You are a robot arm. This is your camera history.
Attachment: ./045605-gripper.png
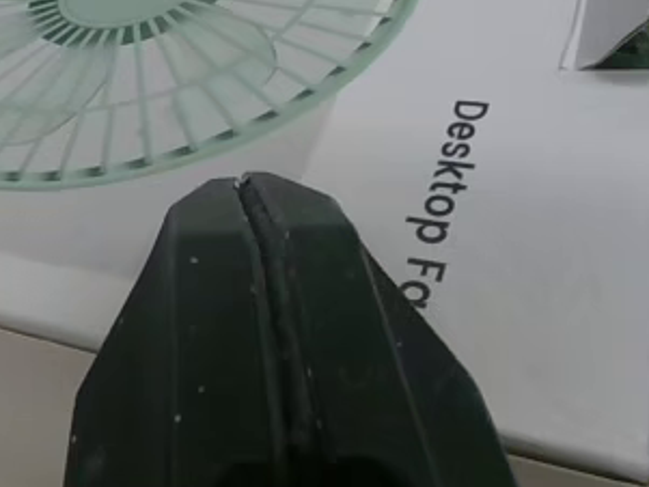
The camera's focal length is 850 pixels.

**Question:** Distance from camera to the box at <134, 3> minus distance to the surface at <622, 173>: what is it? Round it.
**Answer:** The gap is 5 centimeters.

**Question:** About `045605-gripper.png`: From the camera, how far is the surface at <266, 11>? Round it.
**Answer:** Around 15 centimeters.

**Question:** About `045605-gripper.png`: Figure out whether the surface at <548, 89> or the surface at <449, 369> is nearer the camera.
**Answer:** Closer: the surface at <449, 369>

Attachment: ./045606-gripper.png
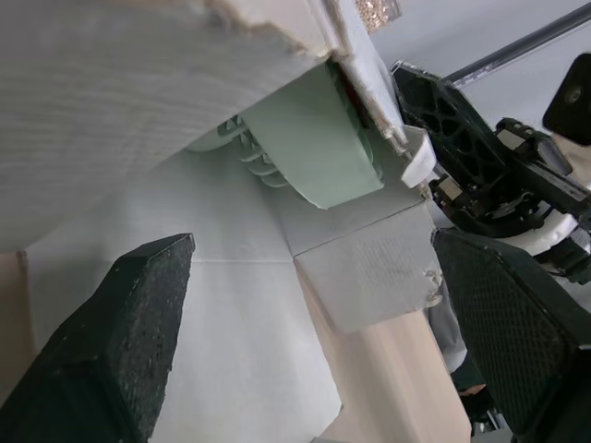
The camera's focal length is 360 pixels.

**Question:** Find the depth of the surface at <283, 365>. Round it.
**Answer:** Maybe 16 centimeters.

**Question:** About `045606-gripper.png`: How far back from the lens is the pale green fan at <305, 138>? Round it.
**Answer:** 10 centimeters.

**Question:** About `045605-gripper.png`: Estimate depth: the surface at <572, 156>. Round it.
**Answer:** Around 11 centimeters.

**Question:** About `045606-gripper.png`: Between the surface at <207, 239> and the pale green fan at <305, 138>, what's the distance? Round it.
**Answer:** Roughly 6 centimeters.

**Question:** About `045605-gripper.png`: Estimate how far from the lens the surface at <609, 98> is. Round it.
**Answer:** The camera is 12 centimeters from the surface at <609, 98>.

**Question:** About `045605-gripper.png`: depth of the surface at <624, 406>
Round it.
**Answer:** Somewhere near 9 centimeters.

